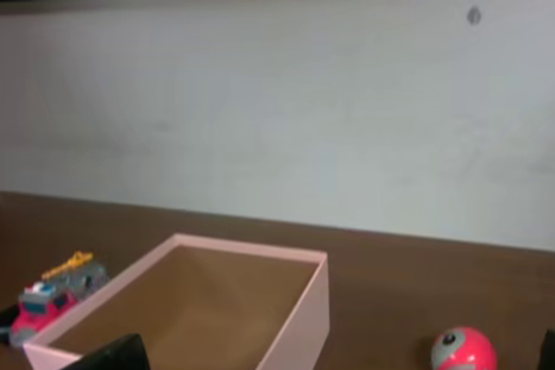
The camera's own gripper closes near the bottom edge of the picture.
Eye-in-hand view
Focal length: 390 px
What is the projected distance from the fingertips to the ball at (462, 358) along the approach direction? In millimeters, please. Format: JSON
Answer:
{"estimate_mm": 186}
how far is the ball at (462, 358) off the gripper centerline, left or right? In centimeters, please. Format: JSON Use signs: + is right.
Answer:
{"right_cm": 11.3}
